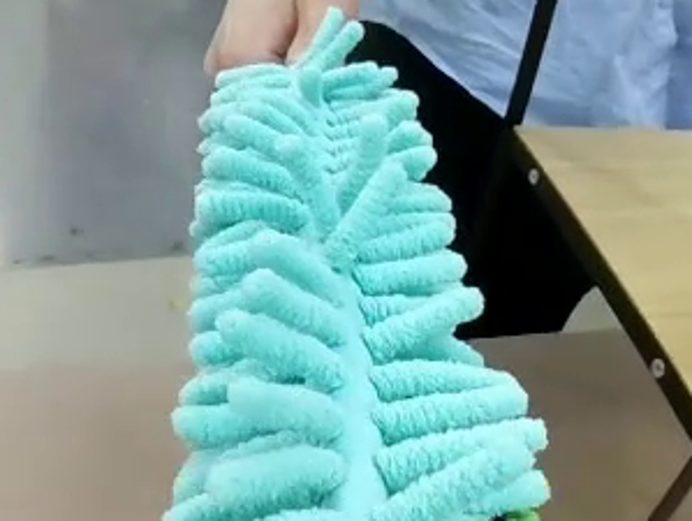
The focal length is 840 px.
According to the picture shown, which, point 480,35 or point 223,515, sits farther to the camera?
point 480,35

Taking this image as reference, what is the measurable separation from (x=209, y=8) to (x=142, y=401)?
8.942ft

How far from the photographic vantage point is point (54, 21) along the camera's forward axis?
9.103 ft

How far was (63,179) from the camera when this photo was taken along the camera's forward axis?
208.0 cm

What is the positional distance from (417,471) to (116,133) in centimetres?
228.7

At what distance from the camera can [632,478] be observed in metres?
0.464

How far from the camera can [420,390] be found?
0.137 meters

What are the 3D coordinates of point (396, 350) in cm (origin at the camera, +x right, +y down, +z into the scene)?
(0.9, 1.6, 14.5)

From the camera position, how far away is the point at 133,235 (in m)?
1.951

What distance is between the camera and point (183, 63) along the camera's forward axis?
2621mm

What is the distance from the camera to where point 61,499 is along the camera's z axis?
40.1cm

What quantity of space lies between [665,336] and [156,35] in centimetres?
267.9

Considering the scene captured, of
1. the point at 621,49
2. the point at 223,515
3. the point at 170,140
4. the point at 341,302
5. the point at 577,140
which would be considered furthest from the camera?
the point at 170,140

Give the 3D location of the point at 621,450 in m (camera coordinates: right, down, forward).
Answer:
(0.168, 0.112, 0.480)

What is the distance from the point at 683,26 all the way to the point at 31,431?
0.583 meters

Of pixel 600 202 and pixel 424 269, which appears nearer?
pixel 424 269

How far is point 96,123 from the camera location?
230.4 cm

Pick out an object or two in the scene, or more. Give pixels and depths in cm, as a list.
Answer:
- fluffy turquoise duster (343, 510): 11.4 cm
